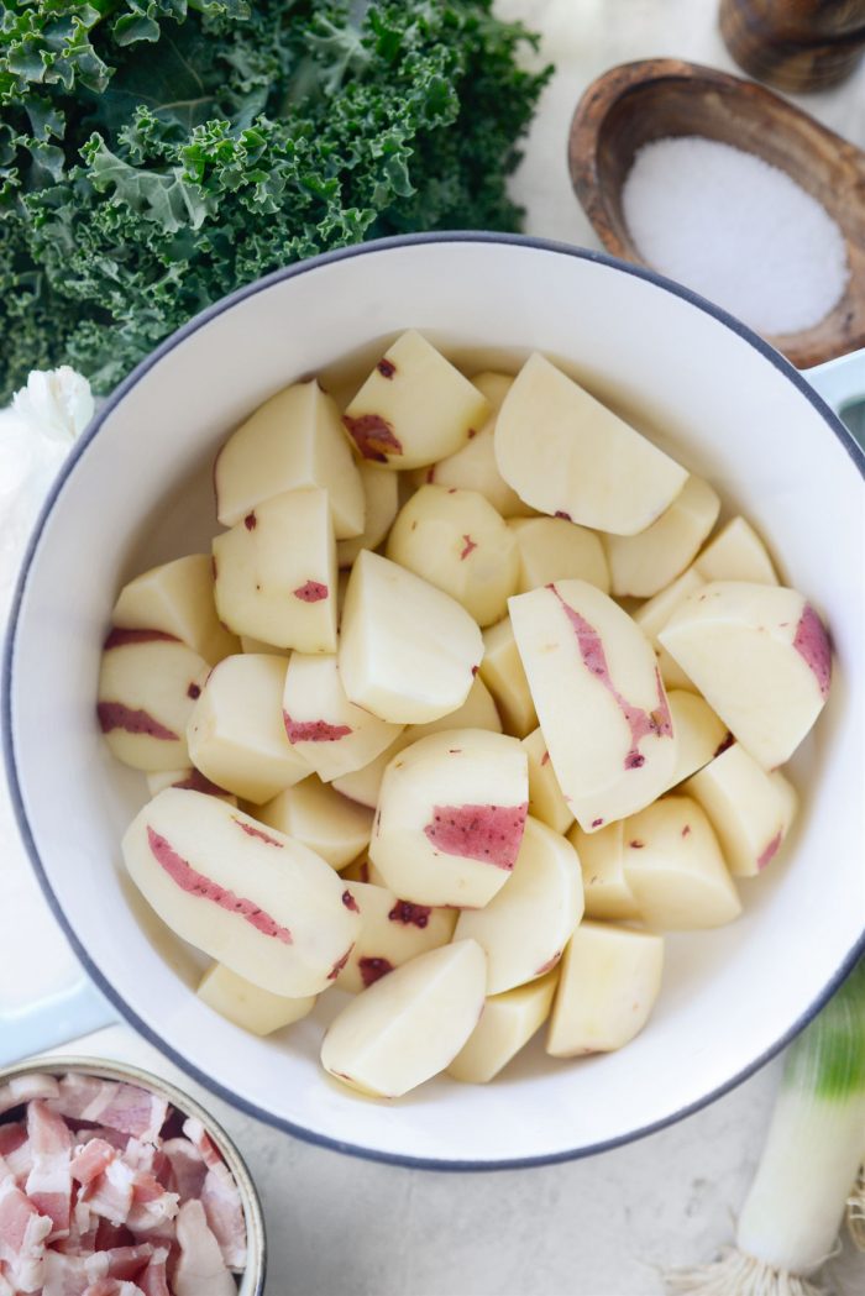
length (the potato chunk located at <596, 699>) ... 6.6 cm
